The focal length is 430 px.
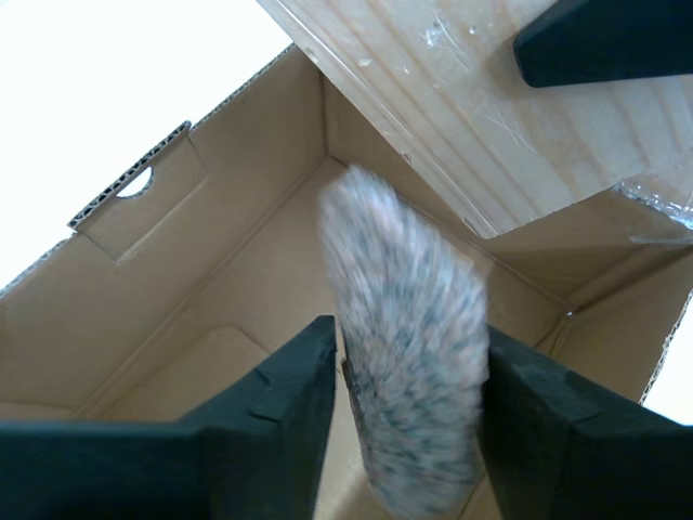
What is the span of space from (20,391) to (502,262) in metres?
0.260

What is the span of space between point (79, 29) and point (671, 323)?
0.453 meters

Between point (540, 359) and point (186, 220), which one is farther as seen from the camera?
point (186, 220)

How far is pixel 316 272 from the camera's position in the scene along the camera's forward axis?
264 mm

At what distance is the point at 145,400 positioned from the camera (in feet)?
0.769

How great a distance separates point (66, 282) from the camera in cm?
17.1

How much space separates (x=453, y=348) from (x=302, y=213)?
21.1cm

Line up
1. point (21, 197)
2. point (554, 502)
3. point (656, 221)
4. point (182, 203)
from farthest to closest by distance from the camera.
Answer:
1. point (21, 197)
2. point (182, 203)
3. point (656, 221)
4. point (554, 502)

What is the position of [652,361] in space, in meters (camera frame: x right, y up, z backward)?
(0.106, -0.034, -0.151)

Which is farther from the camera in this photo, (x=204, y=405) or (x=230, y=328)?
(x=230, y=328)

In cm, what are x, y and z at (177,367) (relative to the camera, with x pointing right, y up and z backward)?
(-10.2, -5.8, -24.1)

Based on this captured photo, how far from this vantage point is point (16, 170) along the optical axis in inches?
11.65

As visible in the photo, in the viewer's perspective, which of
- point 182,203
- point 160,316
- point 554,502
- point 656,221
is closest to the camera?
point 554,502

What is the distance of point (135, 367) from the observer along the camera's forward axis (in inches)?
9.45

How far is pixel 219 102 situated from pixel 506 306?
0.635 feet

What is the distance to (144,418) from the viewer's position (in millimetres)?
231

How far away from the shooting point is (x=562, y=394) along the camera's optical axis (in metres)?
0.064

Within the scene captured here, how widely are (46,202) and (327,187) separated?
0.193 m

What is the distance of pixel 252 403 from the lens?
0.062 m

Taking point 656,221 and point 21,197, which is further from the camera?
point 21,197

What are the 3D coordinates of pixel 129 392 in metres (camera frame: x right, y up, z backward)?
(-0.128, -0.071, -0.236)

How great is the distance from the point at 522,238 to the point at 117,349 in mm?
230

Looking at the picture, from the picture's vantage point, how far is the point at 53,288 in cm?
16.8
